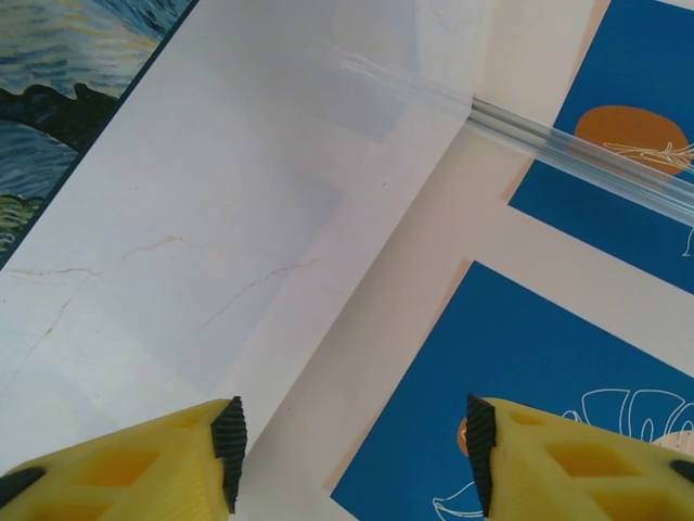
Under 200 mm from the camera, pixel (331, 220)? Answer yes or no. no
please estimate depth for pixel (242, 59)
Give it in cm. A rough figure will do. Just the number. 23
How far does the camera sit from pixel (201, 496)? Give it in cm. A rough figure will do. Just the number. 7
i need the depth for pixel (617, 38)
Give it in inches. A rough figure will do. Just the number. 19
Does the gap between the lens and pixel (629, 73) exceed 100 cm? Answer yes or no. no
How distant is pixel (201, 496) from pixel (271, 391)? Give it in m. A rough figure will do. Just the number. 0.50
